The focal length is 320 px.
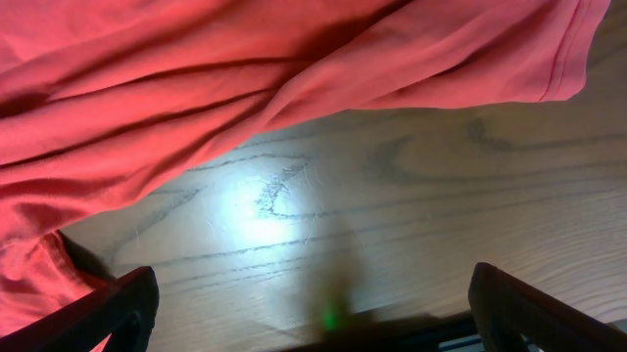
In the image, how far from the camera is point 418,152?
9.56 inches

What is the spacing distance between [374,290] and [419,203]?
9.6cm

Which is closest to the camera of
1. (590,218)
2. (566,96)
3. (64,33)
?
(64,33)

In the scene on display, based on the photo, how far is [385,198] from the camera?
25.6 centimetres

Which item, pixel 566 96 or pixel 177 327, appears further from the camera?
pixel 177 327

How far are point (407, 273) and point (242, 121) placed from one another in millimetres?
198

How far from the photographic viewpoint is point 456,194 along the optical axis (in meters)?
0.26

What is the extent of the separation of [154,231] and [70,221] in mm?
62

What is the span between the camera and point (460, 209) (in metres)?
0.27

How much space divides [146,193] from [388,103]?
0.19 metres

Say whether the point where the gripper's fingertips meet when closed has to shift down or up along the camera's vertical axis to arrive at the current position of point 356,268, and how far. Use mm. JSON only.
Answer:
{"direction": "down", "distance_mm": 49}

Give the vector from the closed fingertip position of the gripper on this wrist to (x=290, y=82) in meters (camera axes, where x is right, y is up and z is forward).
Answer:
(-0.013, 0.096, 0.115)

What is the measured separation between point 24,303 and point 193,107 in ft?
0.75

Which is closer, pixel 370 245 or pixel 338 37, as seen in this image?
pixel 338 37

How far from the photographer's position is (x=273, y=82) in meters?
0.21

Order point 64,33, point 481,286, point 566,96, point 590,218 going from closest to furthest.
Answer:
1. point 481,286
2. point 64,33
3. point 566,96
4. point 590,218

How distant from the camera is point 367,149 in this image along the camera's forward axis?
238mm

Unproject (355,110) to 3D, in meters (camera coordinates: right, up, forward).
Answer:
(0.032, 0.045, 0.226)

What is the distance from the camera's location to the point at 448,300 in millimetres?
308

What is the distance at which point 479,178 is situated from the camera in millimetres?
256

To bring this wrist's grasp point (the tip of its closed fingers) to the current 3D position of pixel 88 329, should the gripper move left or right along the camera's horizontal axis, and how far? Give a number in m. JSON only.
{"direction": "left", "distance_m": 0.047}

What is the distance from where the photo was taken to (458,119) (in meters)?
0.23

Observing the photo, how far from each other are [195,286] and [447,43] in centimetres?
27.6

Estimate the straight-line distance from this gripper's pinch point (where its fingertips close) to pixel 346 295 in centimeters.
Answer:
21.7

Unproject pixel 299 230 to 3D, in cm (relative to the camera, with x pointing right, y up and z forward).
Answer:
(-0.9, -4.6, 26.2)

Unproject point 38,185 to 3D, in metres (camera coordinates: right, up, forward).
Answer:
(-0.198, -0.008, 0.229)

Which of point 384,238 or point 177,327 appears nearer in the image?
point 384,238
